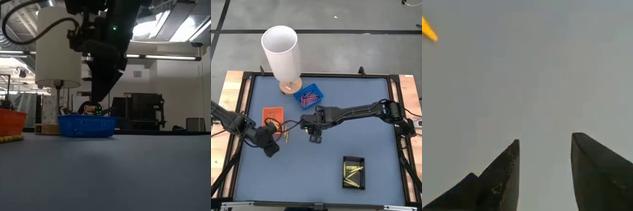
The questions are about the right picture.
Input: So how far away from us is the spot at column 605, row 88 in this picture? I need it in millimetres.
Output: The z-distance from the camera to the spot at column 605, row 88 is 272mm.
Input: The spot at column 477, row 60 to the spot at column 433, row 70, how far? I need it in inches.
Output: In the real scene, the spot at column 477, row 60 and the spot at column 433, row 70 are separated by 1.2in, point to point.
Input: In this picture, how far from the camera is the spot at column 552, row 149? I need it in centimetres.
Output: The estimated depth of the spot at column 552, row 149 from the camera is 25.1cm.
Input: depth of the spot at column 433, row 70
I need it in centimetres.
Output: From the viewpoint of this photo, the spot at column 433, row 70 is 20.0cm away.
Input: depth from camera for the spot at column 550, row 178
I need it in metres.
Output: From the viewpoint of this photo, the spot at column 550, row 178 is 0.252m away.
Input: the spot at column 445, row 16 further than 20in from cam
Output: No
